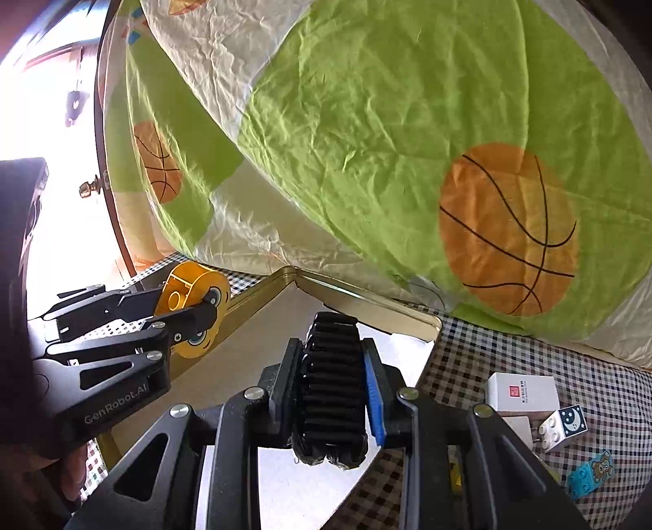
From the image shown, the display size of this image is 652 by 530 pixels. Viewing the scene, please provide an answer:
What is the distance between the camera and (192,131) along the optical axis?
280 mm

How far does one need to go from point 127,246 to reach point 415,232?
616mm

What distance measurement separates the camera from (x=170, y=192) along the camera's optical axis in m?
0.343

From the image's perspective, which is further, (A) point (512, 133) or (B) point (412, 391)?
(A) point (512, 133)

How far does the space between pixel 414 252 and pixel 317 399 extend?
0.178m

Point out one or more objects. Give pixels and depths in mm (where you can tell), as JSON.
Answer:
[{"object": "small white box", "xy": [523, 391], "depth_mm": 155}, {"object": "block", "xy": [192, 301], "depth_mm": 138}, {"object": "bear", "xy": [591, 473]}, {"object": "black ridged wheel", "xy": [331, 380], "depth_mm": 94}]

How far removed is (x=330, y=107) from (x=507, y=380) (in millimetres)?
290

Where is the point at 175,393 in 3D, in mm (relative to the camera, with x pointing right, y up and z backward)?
(-148, -109, -191)

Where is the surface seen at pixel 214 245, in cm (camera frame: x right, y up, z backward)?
(-18.1, 5.6, -36.7)

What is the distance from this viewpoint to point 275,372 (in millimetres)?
96

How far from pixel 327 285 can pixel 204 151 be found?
26.0 cm

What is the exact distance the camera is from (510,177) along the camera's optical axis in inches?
5.89

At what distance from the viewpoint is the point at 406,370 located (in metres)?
0.218

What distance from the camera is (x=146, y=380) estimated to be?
0.072 m

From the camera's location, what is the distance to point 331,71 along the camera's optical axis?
164mm

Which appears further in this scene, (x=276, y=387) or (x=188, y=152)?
(x=188, y=152)

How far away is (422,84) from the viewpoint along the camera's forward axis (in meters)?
0.142
